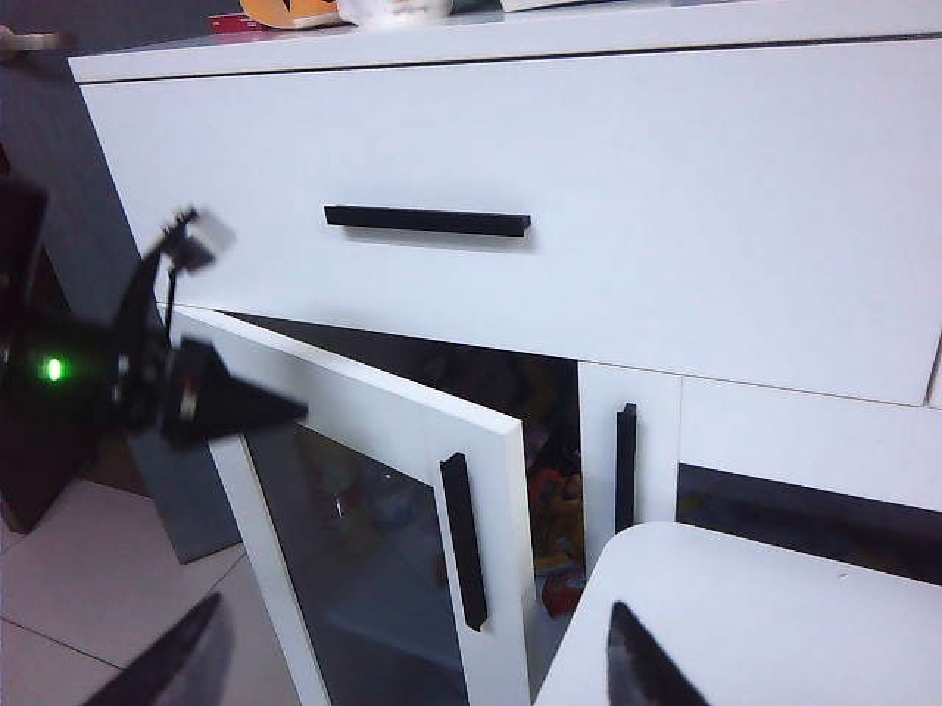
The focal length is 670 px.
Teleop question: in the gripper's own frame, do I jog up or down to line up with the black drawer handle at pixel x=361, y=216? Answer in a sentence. Shift down.
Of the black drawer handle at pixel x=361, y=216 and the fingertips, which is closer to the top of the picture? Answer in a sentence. The black drawer handle at pixel x=361, y=216 is closer to the top edge than the fingertips.
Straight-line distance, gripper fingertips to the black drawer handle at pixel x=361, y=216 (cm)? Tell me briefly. approx 38.3 cm
